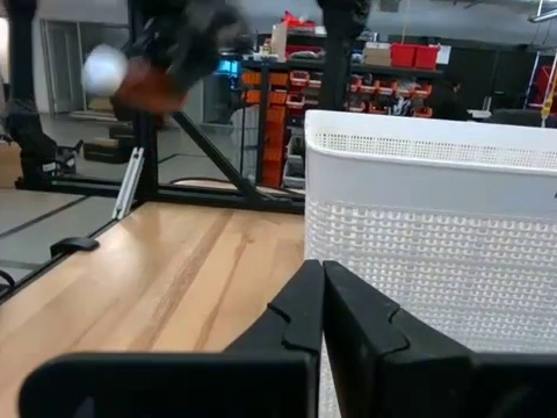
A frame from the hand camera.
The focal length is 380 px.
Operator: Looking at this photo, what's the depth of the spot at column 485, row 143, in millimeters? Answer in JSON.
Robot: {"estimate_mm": 384}
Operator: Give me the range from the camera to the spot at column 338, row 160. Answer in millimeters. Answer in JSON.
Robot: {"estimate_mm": 165}
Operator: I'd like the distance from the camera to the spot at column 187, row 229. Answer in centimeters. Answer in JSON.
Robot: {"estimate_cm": 63.3}
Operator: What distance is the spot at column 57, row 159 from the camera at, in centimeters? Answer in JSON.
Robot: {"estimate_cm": 79.6}
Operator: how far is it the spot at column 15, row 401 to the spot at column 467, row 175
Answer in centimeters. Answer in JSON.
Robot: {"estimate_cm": 34.7}
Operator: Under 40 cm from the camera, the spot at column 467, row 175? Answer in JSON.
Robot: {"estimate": true}
